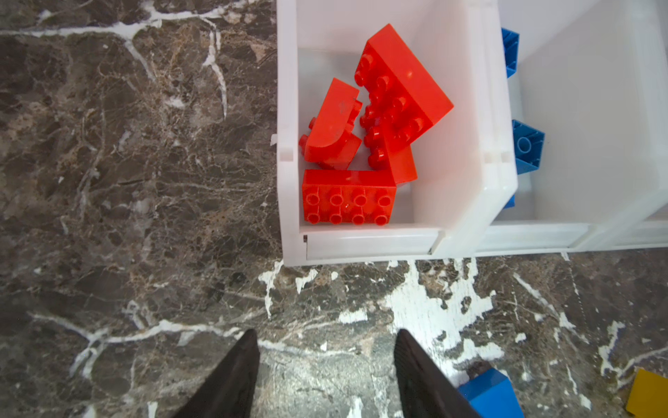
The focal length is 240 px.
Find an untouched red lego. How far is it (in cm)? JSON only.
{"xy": [390, 155], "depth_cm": 17.2}
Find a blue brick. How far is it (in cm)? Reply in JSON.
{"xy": [488, 392], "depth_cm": 18.3}
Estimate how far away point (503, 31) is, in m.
0.183
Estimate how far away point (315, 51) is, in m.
0.206
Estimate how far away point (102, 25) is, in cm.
18.8
